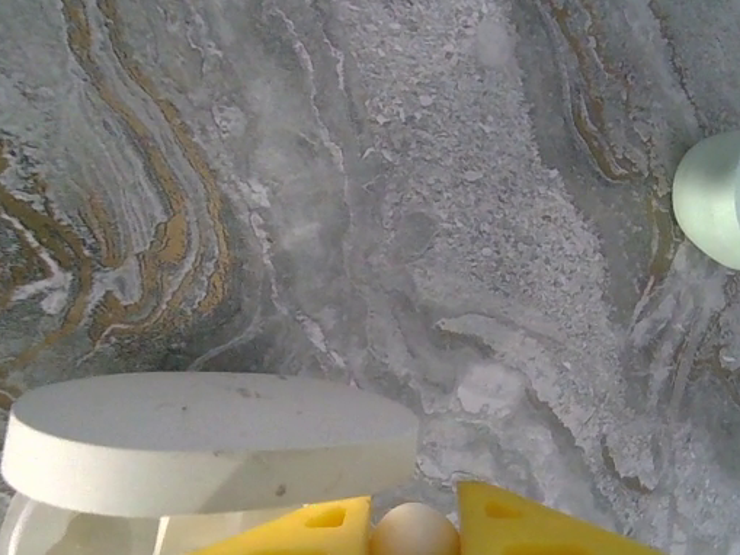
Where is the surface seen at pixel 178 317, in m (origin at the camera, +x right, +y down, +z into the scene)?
(-0.038, 0.008, 0.116)

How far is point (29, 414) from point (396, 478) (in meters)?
0.049

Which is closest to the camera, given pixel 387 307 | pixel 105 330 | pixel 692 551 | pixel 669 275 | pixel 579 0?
pixel 105 330

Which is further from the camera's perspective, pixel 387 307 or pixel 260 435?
pixel 387 307

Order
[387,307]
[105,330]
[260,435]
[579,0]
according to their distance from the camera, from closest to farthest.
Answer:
[260,435] → [105,330] → [387,307] → [579,0]

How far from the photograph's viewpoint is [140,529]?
98 millimetres

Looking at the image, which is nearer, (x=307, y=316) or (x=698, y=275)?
(x=307, y=316)

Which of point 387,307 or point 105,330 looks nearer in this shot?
point 105,330

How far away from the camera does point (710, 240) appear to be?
184 millimetres

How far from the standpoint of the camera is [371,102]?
133 millimetres

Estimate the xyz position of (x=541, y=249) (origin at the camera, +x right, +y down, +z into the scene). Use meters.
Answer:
(0.050, -0.008, 0.162)

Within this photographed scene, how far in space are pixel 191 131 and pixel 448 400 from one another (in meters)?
0.090

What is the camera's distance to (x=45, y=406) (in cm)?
7.5

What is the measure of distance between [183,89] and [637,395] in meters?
0.168

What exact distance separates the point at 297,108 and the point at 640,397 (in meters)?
0.150

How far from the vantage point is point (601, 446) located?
18.2 centimetres

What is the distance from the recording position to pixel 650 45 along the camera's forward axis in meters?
0.179

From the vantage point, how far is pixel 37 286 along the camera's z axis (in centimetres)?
10.4

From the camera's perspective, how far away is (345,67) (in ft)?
0.423

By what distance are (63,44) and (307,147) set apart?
47 millimetres

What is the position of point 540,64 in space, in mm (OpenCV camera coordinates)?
(48, -59, 157)

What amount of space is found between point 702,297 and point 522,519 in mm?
168

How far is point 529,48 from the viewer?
0.507 feet
